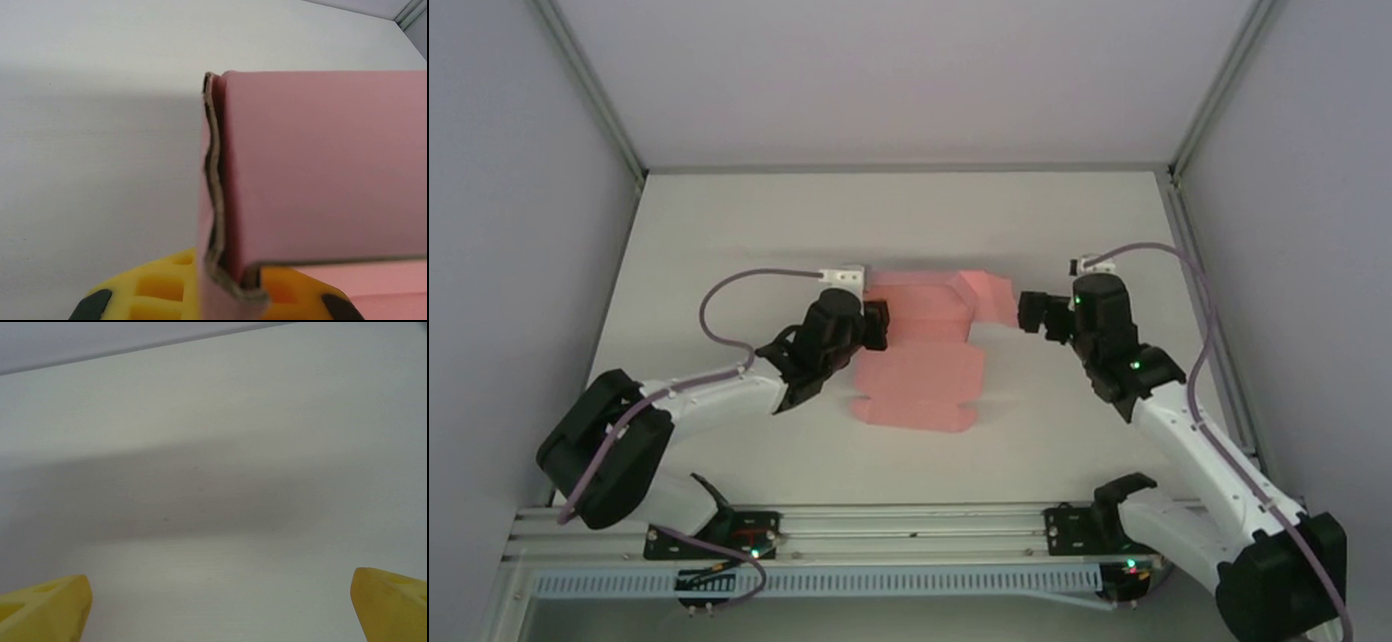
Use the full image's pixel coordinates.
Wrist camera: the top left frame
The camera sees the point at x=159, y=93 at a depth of 0.284 metres.
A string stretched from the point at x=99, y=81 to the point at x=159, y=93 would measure 0.056 metres.
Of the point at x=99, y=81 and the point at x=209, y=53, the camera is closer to the point at x=99, y=81.
